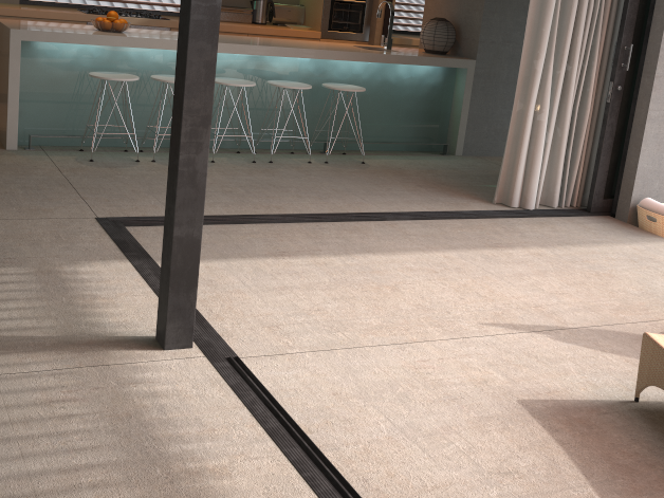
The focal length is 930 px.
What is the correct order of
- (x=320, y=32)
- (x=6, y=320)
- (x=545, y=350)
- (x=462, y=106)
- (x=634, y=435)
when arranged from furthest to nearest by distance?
1. (x=320, y=32)
2. (x=462, y=106)
3. (x=545, y=350)
4. (x=6, y=320)
5. (x=634, y=435)

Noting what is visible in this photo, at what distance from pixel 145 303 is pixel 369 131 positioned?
4.55 meters

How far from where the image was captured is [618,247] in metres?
6.25

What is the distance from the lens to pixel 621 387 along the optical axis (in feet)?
13.2

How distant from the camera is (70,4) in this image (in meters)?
9.42

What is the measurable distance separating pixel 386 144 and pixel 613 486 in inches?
222

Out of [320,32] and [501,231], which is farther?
[320,32]

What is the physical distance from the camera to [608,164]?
22.9ft

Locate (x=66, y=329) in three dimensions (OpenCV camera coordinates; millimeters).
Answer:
(-1105, 333, 3883)

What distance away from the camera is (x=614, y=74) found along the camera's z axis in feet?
22.2

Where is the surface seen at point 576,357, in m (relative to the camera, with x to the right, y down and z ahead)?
(1.11, 0.49, 4.30)

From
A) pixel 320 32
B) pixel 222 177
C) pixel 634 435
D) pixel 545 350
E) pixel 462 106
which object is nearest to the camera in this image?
pixel 634 435

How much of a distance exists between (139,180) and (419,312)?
2673 mm

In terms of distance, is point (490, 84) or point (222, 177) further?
point (490, 84)

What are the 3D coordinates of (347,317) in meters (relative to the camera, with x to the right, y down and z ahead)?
(0.07, 0.32, 4.44)

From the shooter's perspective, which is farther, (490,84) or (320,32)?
(320,32)

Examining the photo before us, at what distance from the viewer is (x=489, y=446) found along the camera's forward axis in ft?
11.1

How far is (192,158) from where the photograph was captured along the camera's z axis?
359 centimetres

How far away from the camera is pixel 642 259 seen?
6042 millimetres

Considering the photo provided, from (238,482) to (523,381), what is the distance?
1.53 metres

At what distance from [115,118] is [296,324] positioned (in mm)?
3710

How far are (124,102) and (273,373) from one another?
4208 millimetres

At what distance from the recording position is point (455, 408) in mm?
3651
